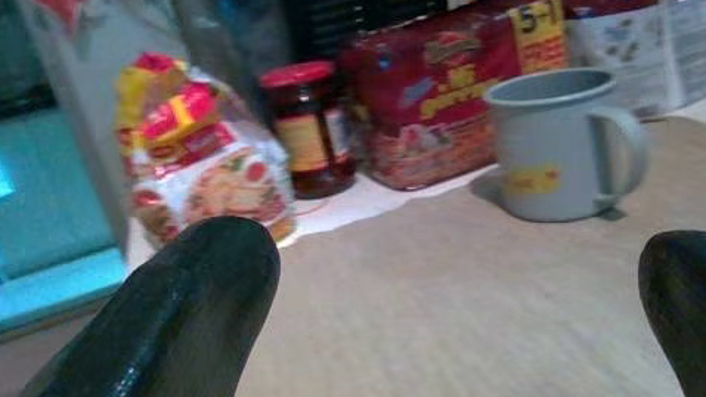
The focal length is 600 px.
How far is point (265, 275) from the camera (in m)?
0.096
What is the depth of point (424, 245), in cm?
39.0
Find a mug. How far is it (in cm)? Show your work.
Location: (557, 143)
Edge pixels: (499, 155), (646, 134)
Size in pixels = sqrt((646 - 499)^2 + (155 - 134)^2) = 148 px
Real size ≈ 9.0 cm
Distance from the camera = focal length * real size / size in pixels = 600 * 9.0 / 148 = 36.5 cm
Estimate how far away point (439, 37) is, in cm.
46.3
